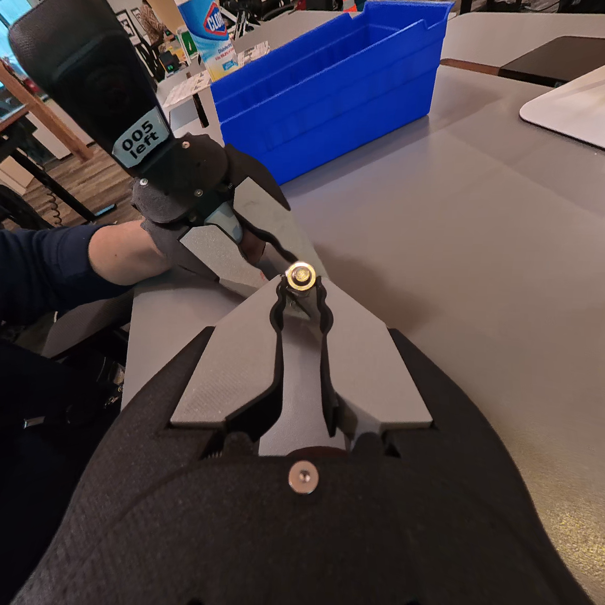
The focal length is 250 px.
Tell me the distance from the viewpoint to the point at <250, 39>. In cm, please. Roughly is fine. Somewhere near 116 centimeters.
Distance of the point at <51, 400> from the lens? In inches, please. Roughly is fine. 11 inches, roughly.
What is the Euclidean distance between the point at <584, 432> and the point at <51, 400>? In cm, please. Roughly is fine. I'd say 45 centimeters.
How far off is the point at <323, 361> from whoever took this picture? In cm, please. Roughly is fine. Depth: 8 centimeters.
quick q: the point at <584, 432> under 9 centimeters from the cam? No
